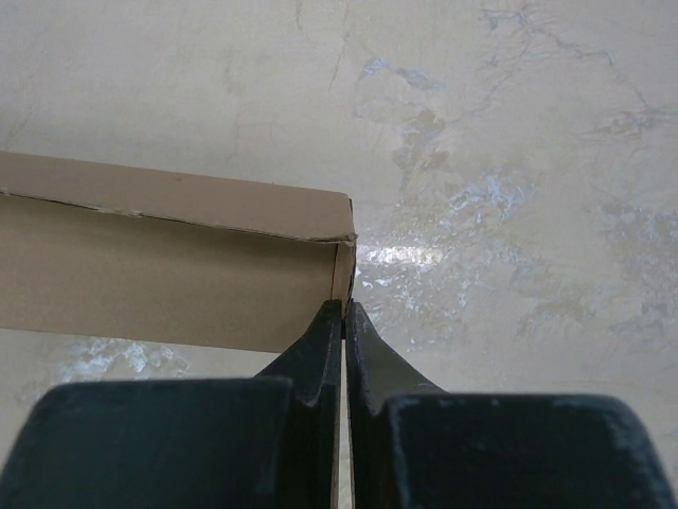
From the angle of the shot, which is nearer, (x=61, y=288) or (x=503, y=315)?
(x=61, y=288)

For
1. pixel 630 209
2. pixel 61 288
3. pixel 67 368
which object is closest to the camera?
pixel 61 288

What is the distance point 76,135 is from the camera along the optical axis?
12.89 inches

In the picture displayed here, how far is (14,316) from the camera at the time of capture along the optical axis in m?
0.153

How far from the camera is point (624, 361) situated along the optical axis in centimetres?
35.4

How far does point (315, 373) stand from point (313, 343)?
0.019 m

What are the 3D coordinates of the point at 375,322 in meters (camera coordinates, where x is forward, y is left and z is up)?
(0.337, -0.023, -0.050)

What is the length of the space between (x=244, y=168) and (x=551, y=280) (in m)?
0.274

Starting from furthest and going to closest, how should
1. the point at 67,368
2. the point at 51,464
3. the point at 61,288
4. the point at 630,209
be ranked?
1. the point at 630,209
2. the point at 67,368
3. the point at 61,288
4. the point at 51,464

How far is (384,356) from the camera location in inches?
3.68

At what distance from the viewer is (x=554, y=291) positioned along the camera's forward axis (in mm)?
353

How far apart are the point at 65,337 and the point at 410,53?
0.362 m

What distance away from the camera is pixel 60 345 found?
31.4 cm

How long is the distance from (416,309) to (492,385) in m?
0.089

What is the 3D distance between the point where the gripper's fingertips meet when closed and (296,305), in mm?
19

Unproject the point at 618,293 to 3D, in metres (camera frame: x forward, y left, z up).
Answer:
(0.358, -0.235, -0.028)

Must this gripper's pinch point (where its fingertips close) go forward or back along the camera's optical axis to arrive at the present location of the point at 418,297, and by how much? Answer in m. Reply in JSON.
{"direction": "forward", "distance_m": 0.192}

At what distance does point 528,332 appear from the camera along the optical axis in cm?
34.8

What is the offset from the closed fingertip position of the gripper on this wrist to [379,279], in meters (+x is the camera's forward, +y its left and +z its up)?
(0.191, -0.028, 0.003)

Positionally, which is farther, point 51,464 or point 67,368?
point 67,368

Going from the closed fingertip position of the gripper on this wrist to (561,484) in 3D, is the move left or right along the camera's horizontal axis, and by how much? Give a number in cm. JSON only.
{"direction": "right", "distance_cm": 1.7}

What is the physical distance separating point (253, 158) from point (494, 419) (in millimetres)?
333

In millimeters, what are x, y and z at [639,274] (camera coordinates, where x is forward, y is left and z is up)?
(361, -256, -11)

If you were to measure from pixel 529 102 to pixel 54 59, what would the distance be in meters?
0.397

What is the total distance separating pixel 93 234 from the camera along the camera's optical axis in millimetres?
153

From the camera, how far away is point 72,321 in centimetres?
15.4

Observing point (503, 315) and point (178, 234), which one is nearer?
point (178, 234)
